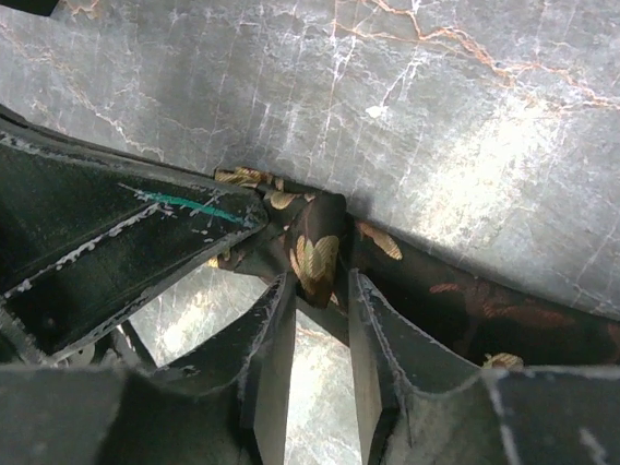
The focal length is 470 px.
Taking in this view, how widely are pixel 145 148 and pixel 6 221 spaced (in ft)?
0.32

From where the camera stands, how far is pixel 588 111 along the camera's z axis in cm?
11.5

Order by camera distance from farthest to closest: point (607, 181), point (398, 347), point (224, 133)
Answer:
point (224, 133) > point (607, 181) > point (398, 347)

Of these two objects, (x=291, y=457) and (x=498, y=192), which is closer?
(x=498, y=192)

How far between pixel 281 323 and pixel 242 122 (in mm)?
94

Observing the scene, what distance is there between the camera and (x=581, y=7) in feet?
0.38

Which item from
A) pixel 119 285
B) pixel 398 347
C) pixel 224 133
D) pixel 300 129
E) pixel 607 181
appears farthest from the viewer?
pixel 224 133

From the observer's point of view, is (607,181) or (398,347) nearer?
(398,347)

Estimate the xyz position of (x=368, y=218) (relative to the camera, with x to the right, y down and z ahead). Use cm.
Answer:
(1.9, -0.4, 15.5)

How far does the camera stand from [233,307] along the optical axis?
0.643ft

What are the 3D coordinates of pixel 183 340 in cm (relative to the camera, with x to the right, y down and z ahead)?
(-5.7, 4.9, 21.7)

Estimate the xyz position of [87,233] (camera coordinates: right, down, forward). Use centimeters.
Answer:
(-6.6, 0.0, 14.2)

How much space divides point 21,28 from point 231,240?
0.745 feet

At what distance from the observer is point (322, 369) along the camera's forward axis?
17.1 centimetres

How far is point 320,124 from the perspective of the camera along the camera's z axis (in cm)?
16.3

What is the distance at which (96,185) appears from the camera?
0.460 ft

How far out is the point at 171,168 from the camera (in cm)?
15.9

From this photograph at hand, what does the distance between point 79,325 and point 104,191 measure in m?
0.04

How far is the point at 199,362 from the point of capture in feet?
0.27

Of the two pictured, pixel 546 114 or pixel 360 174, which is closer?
pixel 546 114

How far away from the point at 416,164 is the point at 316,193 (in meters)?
0.04

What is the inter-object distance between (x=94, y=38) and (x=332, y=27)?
145 millimetres

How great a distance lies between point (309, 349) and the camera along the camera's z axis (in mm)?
174
